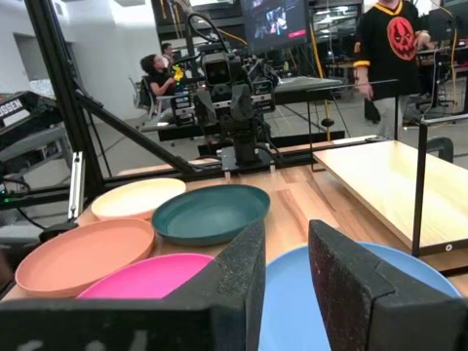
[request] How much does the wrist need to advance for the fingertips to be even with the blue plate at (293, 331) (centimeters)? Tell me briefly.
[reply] I'd say 13.4 cm.
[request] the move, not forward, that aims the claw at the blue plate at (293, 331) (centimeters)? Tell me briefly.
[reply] Jog 2.1 cm right and 18.7 cm down.
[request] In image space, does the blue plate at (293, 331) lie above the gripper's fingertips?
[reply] No.
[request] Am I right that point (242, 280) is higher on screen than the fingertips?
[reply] No.
